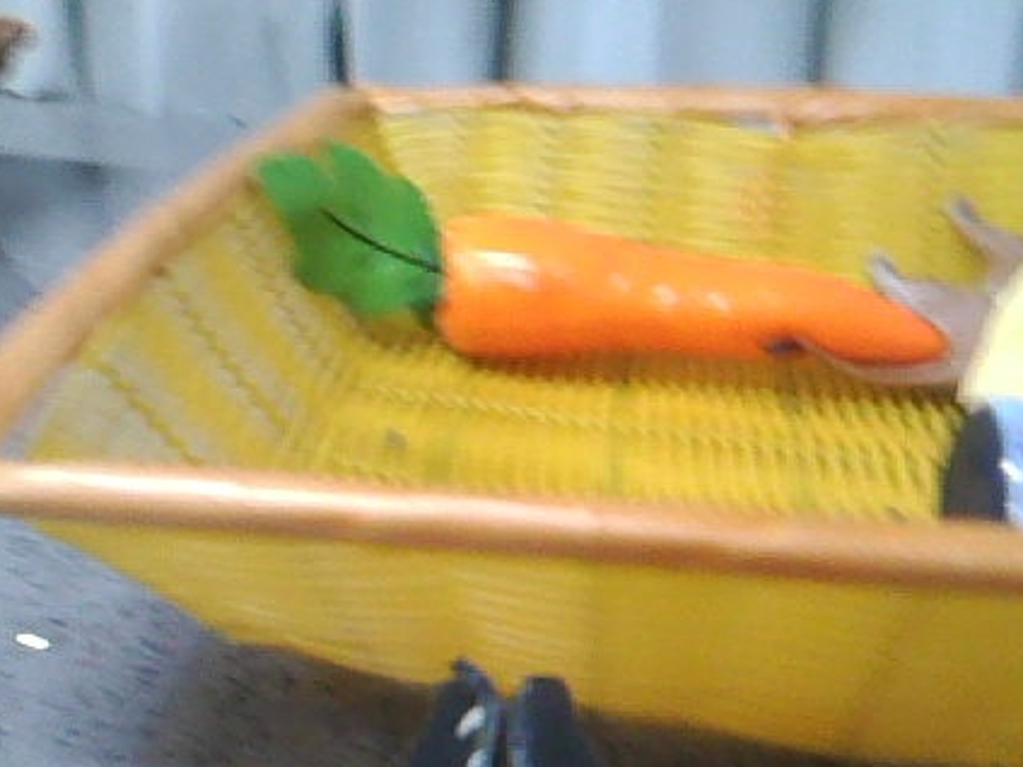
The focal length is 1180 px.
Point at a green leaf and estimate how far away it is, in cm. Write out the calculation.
Position in the image: (355, 218)
Opposite edges: (326, 149), (391, 313)
Span in pixels = √((391 - 326)² + (313 - 149)²) = 176 px
True span ≈ 5.0 cm
Distance = focal length · true span / span in pixels = 1180 · 5.0 / 176 = 33.5 cm
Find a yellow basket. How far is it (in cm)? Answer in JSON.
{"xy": [710, 543], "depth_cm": 15.5}
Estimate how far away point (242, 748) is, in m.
0.218
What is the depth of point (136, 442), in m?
0.235
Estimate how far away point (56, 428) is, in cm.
21.5
